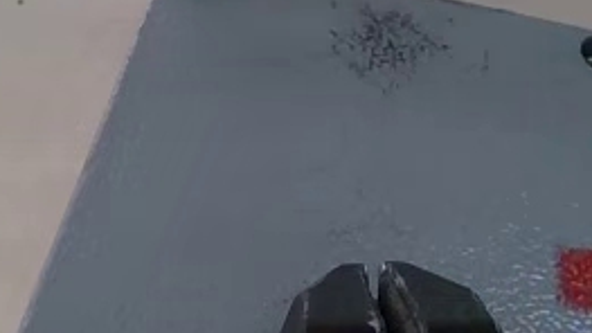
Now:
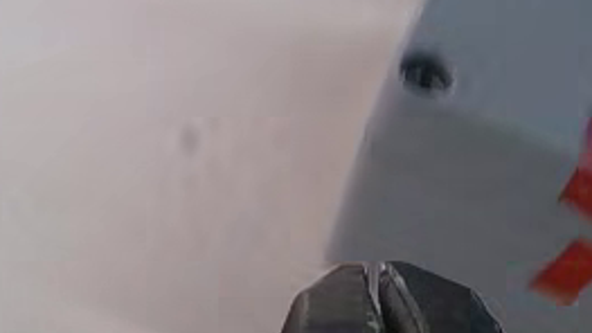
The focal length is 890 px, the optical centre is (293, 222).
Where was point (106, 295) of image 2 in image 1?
out of view
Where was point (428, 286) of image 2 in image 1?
on the gripper
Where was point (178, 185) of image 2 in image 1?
out of view
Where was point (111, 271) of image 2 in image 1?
out of view
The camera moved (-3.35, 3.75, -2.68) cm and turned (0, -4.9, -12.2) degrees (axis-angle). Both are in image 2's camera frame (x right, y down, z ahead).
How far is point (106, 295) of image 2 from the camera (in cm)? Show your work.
In image 1: out of view, so can't triangulate
Estimated depth ≈ 15.4 cm
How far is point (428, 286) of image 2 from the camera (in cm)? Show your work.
In image 1: it moves with the camera, so can't triangulate
Estimated depth ≈ 8.4 cm
